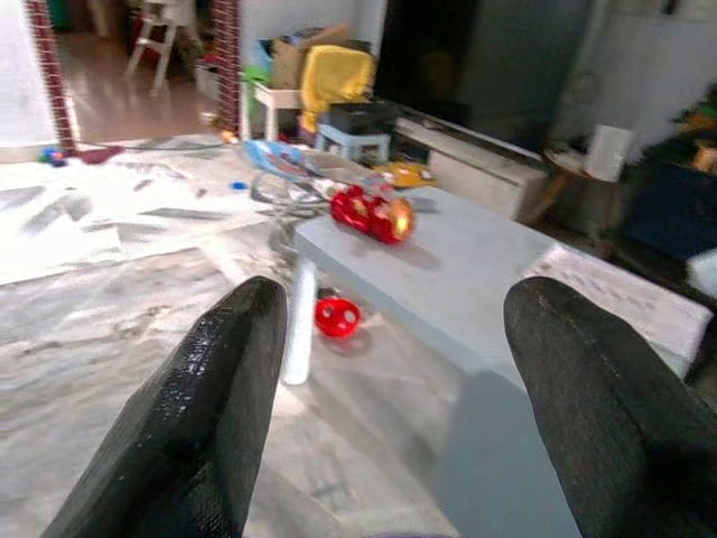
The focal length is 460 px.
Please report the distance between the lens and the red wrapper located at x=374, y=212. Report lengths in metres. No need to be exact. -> 0.93
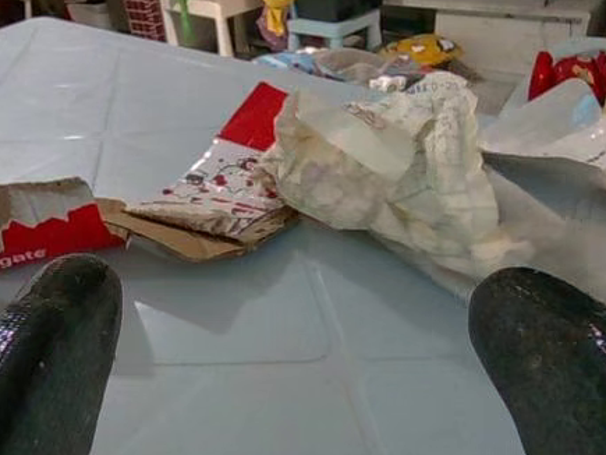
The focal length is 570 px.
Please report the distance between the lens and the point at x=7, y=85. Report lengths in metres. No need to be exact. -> 0.52
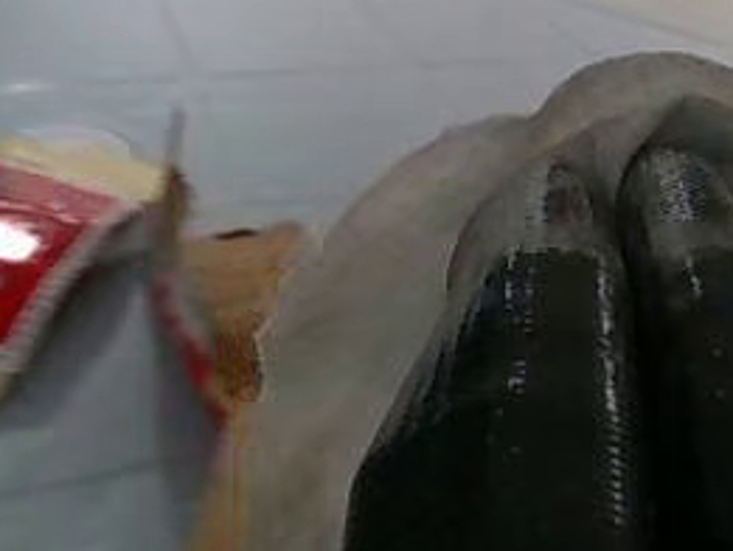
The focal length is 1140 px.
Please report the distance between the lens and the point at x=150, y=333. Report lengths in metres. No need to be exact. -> 0.34
